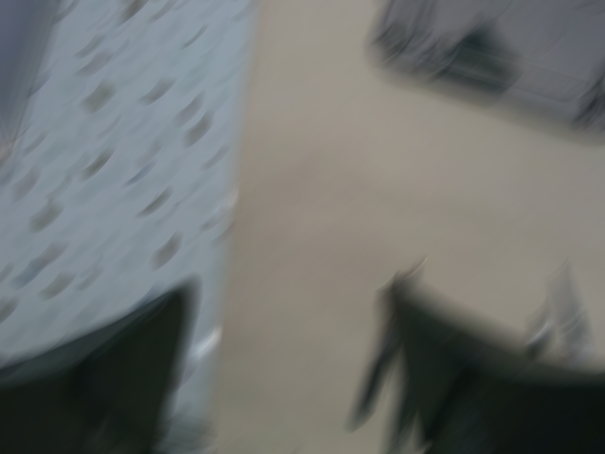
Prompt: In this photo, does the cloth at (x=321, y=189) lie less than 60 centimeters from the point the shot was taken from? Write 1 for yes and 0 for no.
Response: 1

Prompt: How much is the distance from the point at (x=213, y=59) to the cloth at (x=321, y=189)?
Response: I get 17.4 centimeters.

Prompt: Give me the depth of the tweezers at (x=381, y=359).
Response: 30.2 centimeters from the camera.

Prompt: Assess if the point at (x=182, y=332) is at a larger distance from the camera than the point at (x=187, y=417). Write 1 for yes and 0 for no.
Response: 0

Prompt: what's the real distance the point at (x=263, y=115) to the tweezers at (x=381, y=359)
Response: Somewhere around 24.1 centimeters.

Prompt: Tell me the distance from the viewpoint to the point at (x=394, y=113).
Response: The point at (x=394, y=113) sits about 33.5 centimeters away.

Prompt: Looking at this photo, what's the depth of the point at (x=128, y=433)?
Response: I'd say 9.2 centimeters.

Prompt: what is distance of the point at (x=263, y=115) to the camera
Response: Estimated at 34.6 centimeters.

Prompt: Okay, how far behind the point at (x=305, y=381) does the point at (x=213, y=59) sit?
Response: About 5.8 centimeters further away.

